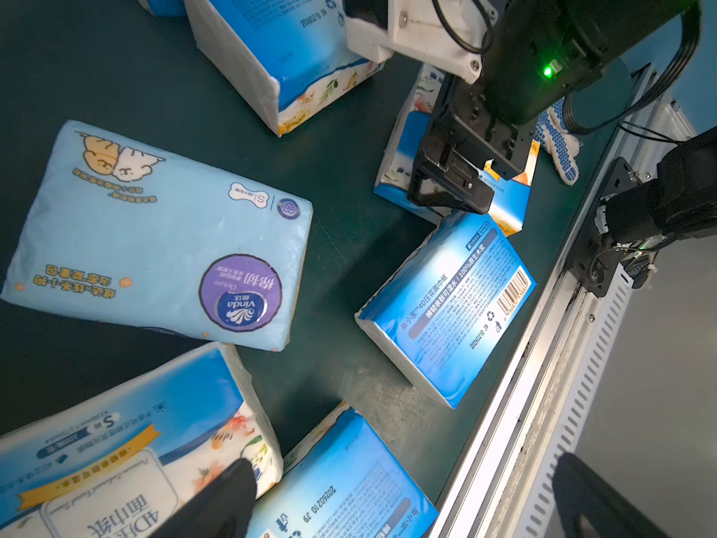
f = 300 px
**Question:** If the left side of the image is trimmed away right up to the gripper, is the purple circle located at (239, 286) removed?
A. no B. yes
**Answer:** B

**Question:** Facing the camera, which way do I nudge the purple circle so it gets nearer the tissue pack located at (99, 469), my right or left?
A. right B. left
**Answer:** A

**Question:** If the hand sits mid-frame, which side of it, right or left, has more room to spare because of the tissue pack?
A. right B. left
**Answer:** A

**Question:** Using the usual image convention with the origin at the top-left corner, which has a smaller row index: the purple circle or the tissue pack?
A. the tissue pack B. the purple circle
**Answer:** B

